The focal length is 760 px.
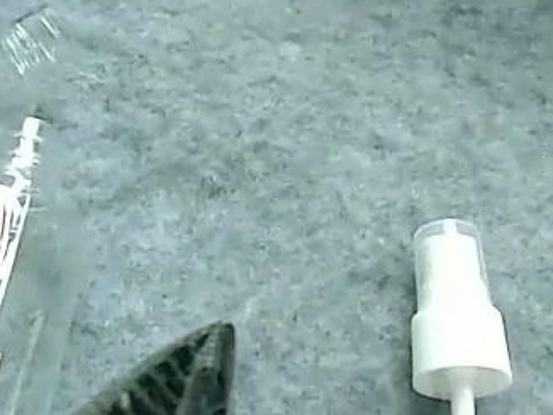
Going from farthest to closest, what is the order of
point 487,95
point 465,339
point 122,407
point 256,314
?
point 487,95, point 256,314, point 465,339, point 122,407

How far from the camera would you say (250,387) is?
190 millimetres

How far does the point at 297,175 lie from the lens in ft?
0.730

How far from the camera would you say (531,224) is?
21.4cm

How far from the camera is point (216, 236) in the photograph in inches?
8.35

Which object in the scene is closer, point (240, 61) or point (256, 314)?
point (256, 314)

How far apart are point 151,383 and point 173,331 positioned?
8.7cm

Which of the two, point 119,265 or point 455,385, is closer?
point 455,385

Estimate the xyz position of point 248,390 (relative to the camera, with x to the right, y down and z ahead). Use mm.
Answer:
(-7, 45, 189)

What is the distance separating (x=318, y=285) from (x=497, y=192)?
0.061 meters

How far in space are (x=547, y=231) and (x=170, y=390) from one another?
0.453 feet

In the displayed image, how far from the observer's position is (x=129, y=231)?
0.213m

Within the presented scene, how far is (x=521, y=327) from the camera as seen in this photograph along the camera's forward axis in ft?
0.648

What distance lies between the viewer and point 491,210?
216 mm

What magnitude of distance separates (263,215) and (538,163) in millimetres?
83

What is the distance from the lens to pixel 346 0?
0.855 feet

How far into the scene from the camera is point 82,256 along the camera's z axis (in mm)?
209

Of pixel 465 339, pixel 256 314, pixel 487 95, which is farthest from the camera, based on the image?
pixel 487 95

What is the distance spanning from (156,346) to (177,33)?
10.9 centimetres

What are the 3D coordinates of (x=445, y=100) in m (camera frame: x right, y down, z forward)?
(0.053, -0.033, 0.237)

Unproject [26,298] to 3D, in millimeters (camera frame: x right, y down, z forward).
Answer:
(-65, 24, 202)

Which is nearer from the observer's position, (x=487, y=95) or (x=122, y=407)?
(x=122, y=407)

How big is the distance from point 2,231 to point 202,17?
9.6 centimetres
